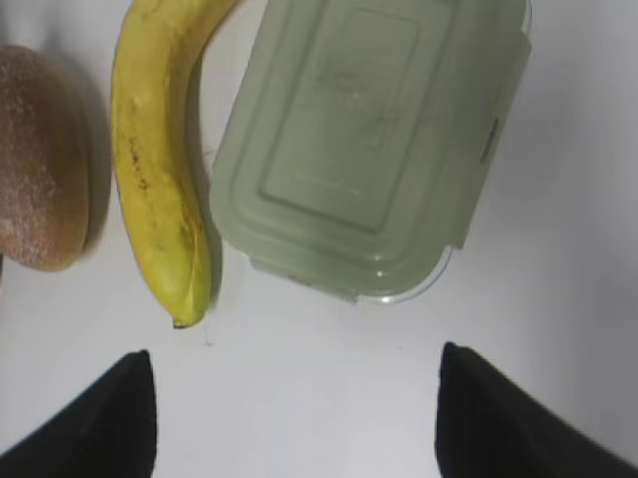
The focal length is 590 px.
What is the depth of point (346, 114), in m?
0.23
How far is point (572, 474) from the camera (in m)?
0.07
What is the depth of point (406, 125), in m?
0.23
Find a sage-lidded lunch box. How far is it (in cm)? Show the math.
Pixel: (376, 139)
Endpoints: (240, 83), (489, 167)
Size in pixels = √((489 − 240)² + (167 − 83)²) = 263 px
Real size ≈ 10.6 cm
Distance from the camera = focal length × real size / size in pixels = 590 × 10.6 / 263 = 23.8 cm
